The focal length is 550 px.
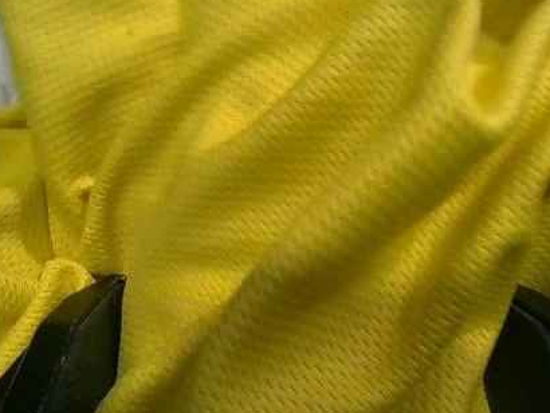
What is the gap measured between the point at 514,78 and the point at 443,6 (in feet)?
0.05

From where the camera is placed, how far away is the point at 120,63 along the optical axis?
0.10 meters

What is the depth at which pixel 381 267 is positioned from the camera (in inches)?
2.87

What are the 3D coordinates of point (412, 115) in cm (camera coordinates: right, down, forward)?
(1.7, -1.2, 7.0)

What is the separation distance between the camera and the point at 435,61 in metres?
0.07

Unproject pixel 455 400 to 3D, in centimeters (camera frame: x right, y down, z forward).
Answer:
(2.5, 2.7, 7.7)

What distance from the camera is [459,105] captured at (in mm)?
70

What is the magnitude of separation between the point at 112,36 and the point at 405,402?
0.259ft

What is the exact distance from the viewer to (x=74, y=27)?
97 mm

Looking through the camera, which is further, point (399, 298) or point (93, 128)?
point (93, 128)

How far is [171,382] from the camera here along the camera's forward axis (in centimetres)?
7.7

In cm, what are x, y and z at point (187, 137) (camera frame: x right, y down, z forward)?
(-1.5, -1.2, 9.2)

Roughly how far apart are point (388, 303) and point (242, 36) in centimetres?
4.9

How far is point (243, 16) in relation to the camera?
9.2 cm

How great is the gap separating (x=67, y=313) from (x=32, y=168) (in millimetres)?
41

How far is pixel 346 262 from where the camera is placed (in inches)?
2.78

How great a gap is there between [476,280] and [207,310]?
3.9cm

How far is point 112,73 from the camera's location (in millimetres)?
97

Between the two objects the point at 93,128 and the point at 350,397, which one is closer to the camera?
the point at 350,397

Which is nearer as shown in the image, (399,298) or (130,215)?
(399,298)
